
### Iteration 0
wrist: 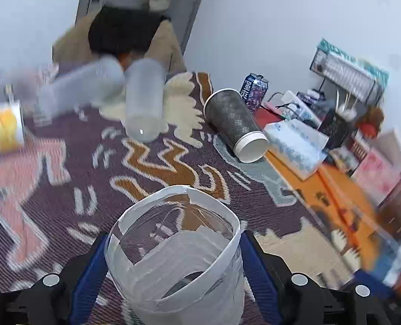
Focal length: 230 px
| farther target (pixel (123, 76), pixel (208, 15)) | pixel (208, 15) |

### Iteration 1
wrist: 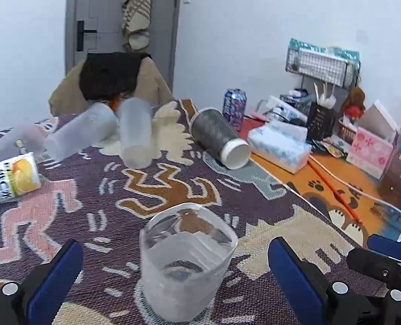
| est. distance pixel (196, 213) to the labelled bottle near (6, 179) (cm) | 29 |
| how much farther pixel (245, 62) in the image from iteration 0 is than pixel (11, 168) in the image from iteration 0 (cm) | 102 |

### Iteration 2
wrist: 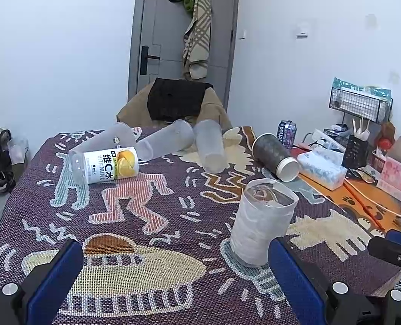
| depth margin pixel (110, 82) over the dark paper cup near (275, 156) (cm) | 108 |
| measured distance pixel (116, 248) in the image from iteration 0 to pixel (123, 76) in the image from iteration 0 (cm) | 38 |
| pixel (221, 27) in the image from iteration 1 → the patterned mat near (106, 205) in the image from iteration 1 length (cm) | 136 |
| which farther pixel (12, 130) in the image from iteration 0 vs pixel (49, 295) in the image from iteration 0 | pixel (12, 130) in the image from iteration 0 |
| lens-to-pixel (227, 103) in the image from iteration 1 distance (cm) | 63 |
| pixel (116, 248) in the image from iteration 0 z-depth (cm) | 9 |
